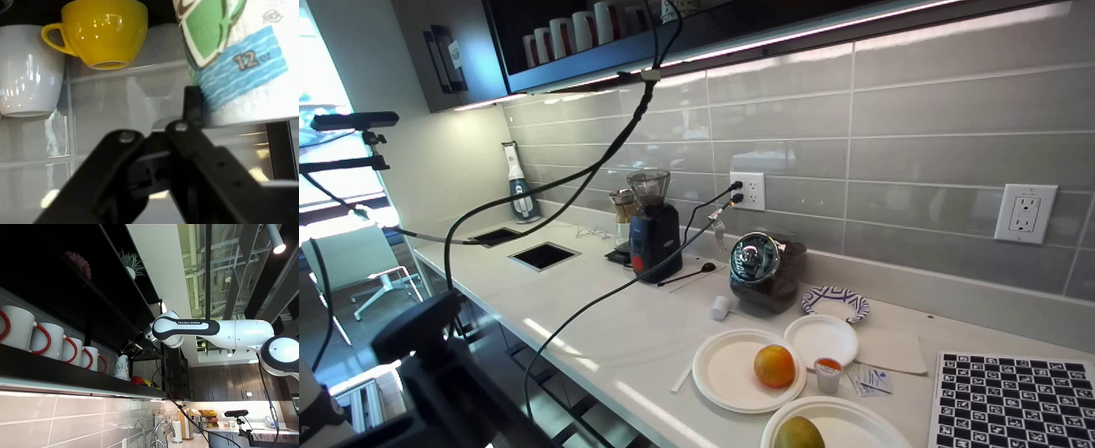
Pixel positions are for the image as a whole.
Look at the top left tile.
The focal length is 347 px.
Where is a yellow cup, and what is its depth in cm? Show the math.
Location: (106, 30)
Edges: (63, 7), (141, 48)
Size in pixels = sqrt((141 - 63)^2 + (48 - 7)^2) = 88 px
Actual size ≈ 8.9 cm
Distance from the camera = focal length * actual size / size in pixels = 347 * 8.9 / 88 = 35.1 cm
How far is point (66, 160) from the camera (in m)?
0.46
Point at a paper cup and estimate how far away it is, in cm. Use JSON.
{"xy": [247, 9], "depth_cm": 14.1}
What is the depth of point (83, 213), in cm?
8.4
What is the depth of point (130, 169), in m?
0.11
